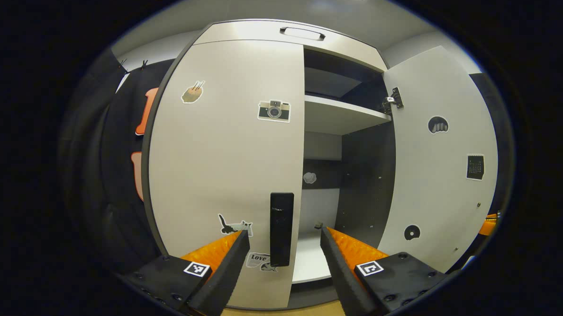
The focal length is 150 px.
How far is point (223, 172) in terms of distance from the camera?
200 millimetres

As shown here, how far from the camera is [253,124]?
0.687 feet

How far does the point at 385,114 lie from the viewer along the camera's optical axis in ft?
0.99

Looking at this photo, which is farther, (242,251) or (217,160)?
(217,160)

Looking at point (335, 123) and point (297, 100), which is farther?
point (335, 123)

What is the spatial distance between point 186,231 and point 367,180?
476 millimetres

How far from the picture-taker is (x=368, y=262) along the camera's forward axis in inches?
2.46

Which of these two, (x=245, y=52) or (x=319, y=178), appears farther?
(x=319, y=178)

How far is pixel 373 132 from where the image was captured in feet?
1.25

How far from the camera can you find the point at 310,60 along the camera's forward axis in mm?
319

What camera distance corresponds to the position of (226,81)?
20.7 cm

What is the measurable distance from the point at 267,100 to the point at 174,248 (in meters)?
0.34

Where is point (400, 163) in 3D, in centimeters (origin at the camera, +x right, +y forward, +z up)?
(27.5, 27.2, -1.2)

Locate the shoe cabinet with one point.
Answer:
(284, 32)

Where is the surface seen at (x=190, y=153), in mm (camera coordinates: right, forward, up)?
(-133, 194, 9)

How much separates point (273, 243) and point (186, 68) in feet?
1.20

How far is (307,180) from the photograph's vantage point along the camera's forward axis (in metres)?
0.57

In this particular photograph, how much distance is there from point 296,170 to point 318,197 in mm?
414
